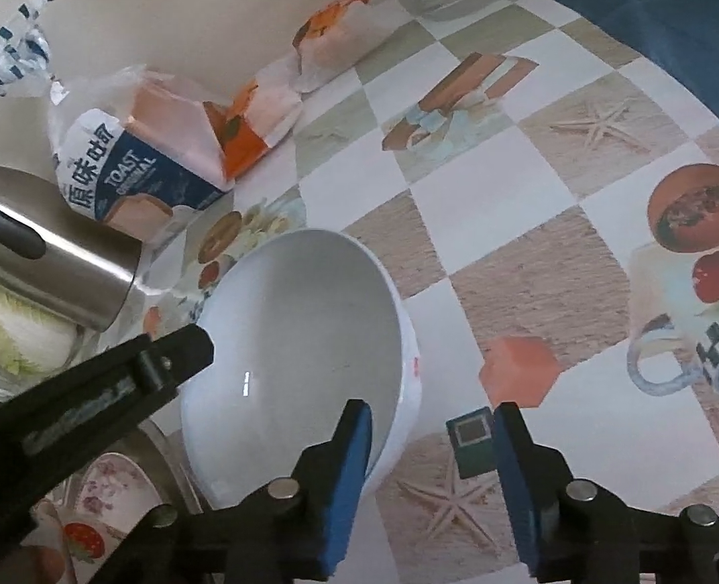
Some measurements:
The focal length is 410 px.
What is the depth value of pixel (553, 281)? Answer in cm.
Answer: 15.0
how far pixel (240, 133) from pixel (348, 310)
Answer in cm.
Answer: 20.8
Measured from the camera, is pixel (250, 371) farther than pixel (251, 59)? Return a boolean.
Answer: false
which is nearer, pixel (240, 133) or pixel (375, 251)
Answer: pixel (375, 251)
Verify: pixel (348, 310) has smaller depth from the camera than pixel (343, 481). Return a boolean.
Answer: false
